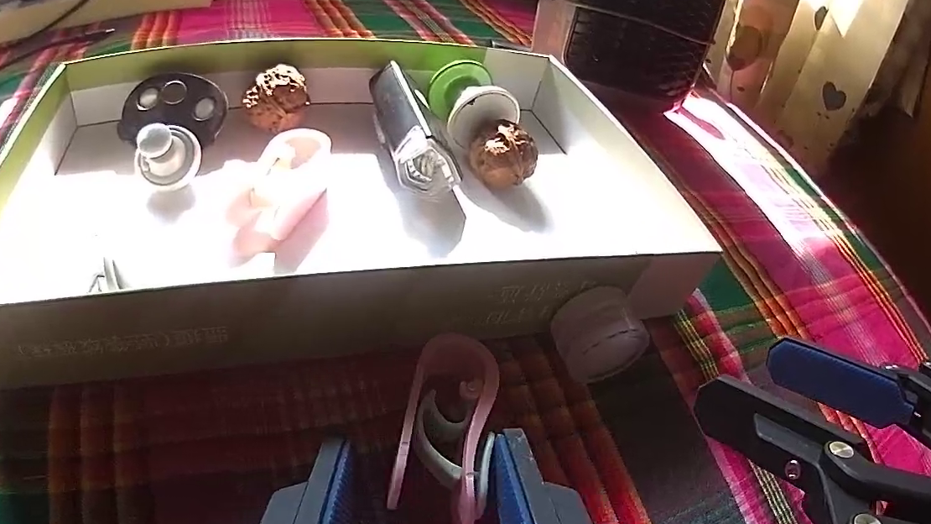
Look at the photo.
Looking at the small white round jar, how wide is it? (in meters) 0.026 meters.
If I'm looking through this camera, how far away is the small white round jar? (in meters) 0.141 meters.
Can you tell how far the open cardboard box is from the camera? (in meters) 0.127 meters.
Depth reading at the grey fan heater? (in meters) 0.242 meters.
The pink clip — depth? (in meters) 0.130 meters.
